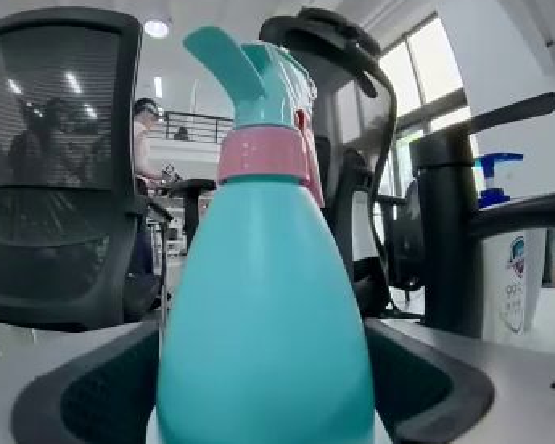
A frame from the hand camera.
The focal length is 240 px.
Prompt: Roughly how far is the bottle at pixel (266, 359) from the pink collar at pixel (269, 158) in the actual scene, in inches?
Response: 2.3

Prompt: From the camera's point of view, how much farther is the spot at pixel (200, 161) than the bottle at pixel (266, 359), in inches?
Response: 219.2

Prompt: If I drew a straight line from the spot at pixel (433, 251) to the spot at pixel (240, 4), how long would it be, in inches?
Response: 228.7

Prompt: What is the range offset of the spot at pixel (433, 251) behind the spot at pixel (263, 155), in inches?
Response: 2.7

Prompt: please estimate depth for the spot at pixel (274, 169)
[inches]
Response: 3.0

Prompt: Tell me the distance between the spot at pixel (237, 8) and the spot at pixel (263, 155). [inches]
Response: 230.4

